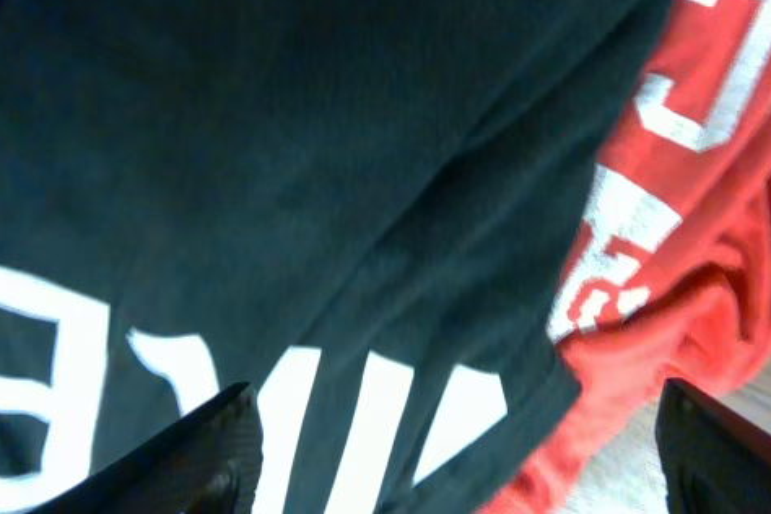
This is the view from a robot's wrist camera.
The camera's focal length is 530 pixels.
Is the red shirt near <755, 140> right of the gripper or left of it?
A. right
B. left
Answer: A. right
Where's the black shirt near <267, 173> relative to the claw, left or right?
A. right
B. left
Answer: B. left
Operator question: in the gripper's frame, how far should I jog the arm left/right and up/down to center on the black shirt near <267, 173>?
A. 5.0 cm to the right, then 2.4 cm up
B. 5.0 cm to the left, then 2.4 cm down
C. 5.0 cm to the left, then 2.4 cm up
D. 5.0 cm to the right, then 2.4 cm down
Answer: C. 5.0 cm to the left, then 2.4 cm up
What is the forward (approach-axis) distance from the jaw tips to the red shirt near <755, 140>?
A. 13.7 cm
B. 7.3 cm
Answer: B. 7.3 cm
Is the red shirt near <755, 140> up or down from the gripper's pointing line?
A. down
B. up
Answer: B. up
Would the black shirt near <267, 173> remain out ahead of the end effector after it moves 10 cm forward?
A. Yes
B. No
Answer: B. No
